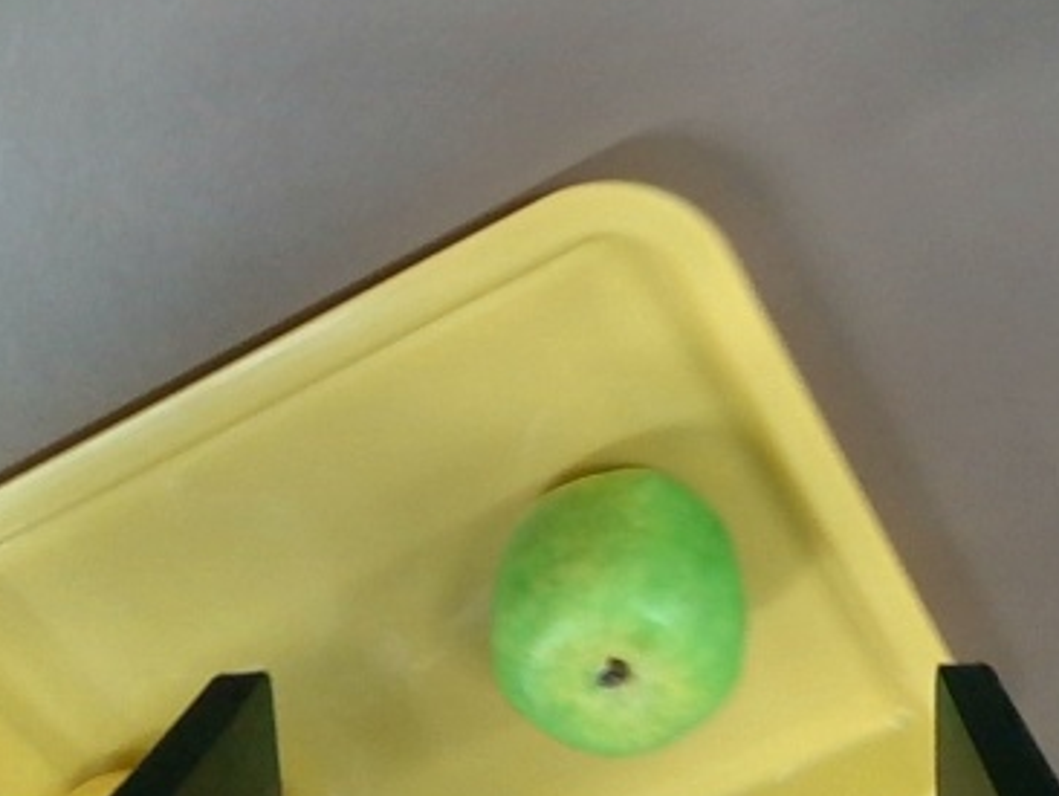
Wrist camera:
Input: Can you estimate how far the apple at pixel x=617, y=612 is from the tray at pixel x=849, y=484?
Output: about 79 mm
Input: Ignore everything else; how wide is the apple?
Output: about 74 mm
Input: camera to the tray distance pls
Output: about 334 mm
